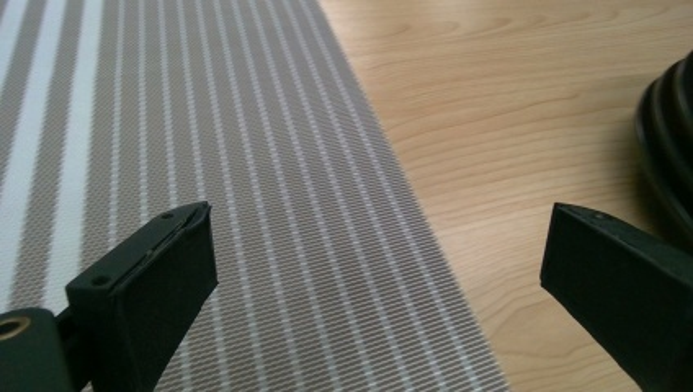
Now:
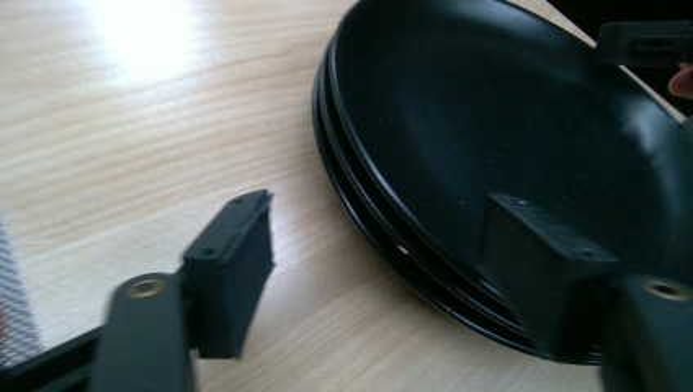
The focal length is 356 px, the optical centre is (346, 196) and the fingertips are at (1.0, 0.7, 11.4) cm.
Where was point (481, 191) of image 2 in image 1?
out of view
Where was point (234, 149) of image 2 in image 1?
[552, 174]
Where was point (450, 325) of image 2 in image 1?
out of view
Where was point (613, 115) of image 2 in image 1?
out of view
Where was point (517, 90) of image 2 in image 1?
out of view
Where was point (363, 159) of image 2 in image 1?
out of view
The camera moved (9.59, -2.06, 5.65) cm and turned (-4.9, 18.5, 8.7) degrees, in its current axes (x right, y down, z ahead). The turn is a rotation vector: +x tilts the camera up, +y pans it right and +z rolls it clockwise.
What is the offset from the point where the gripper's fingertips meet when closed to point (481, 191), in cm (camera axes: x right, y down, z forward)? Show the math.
Same point in image 1: out of view, so can't triangulate
Depth by eye ≈ 17.4 cm
Right of the camera = (x - centre x) · depth / focal length = (481 - 346) · 17.4 / 356 = 6.6 cm
Down from the camera = (y - centre y) · depth / focal length = (191 - 196) · 17.4 / 356 = -0.2 cm
Offset = (right, down, depth) - fingertips = (6.6, -0.2, 17.4) - (1.0, 0.7, 11.4) = (5.6, -0.9, 6.0) cm
If I closed now, would that point be between the fingertips? no
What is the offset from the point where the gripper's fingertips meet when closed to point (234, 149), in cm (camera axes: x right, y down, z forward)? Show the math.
Same point in image 1: (552, 174)
Lens distortion: small
With the camera's turn undone = (552, 174) rotated by (4.9, -18.5, -8.7) degrees = (413, 128)
Shift in x = 413 - 234 = 179 px
Pixels from centre = 413 - 346 = 67 px
Depth = (focal length · move right - pixels from centre · move ahead) / shift = (356 · 9.59 - 67 · 5.65) / 179 = (3414.04 - 378.55) / 179 = 3035.49 / 179 = 17.0 cm
Right of the camera = (x - centre x) · depth / focal length = (234 - 346) · 17.0 / 356 = -5.3 cm
Down from the camera = (y - centre y) · depth / focal length = (149 - 196) · 17.0 / 356 = -2.2 cm
Offset = (right, down, depth) - fingertips = (-5.3, -2.2, 17.0) - (1.0, 0.7, 11.4) = (-6.3, -2.9, 5.6) cm
If I closed now, would that point be between the fingertips? no
